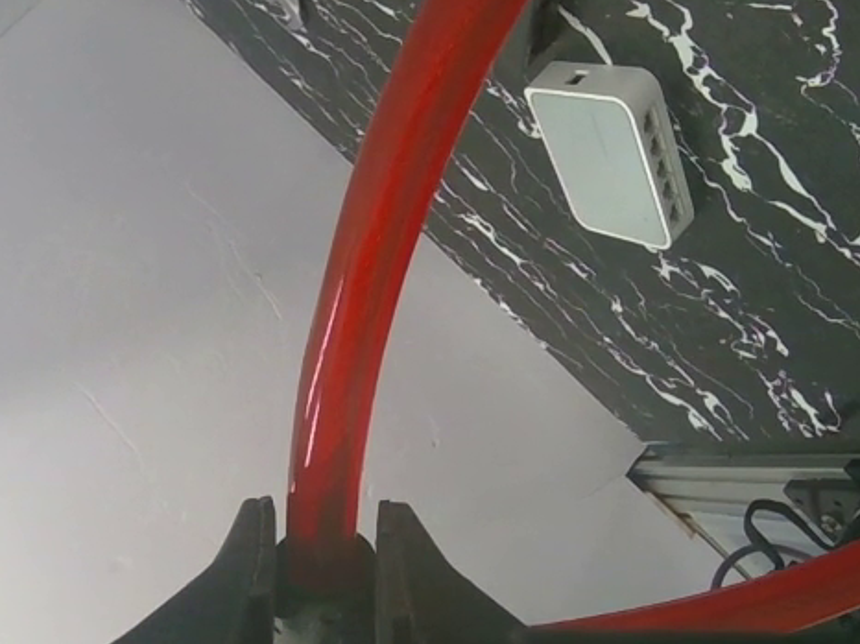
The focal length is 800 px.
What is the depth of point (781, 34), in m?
0.32
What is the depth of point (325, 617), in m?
0.13
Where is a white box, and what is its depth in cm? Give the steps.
Pixel: (615, 148)
Opposite edges: (582, 62), (644, 248)
Size in pixels = √((644 - 582)² + (248 - 62)²) = 196 px
Real size ≈ 11.0 cm
Depth = focal length · real size / size in pixels = 800 · 11.0 / 196 = 44.9 cm
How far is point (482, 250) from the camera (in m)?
0.68
